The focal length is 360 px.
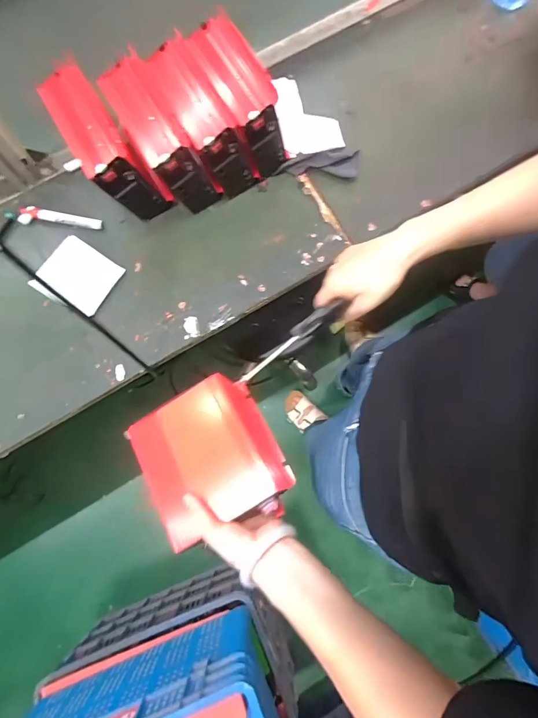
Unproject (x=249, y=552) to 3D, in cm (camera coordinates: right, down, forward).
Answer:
(-2.0, 20.1, 37.0)

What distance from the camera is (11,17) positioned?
70.5 cm

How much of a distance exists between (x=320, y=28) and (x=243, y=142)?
0.36 m

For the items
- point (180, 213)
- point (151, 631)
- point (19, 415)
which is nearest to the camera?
point (19, 415)

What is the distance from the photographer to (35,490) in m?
1.10

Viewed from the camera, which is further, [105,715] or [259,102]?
[105,715]

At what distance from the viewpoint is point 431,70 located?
0.66 metres

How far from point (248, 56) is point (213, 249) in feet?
0.87

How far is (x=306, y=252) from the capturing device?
1.984 feet

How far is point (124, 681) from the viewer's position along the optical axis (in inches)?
29.46

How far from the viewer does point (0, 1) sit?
2.237 feet

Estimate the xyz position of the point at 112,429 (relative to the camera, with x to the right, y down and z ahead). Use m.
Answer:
(-0.510, 0.231, 1.163)

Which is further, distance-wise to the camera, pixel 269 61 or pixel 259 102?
pixel 269 61

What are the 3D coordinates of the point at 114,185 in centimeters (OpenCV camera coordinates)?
(-21.7, -24.4, 50.0)

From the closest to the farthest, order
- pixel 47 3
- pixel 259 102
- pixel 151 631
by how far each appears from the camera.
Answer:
pixel 259 102
pixel 47 3
pixel 151 631

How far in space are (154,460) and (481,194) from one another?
471 millimetres

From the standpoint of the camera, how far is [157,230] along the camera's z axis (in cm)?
62.0

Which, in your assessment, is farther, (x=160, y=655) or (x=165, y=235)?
(x=160, y=655)

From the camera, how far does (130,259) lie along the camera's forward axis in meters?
0.60

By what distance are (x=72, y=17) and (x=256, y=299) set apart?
0.74 metres

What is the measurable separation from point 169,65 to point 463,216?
0.45 metres

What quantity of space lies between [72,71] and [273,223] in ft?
1.12

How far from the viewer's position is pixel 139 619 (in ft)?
3.26
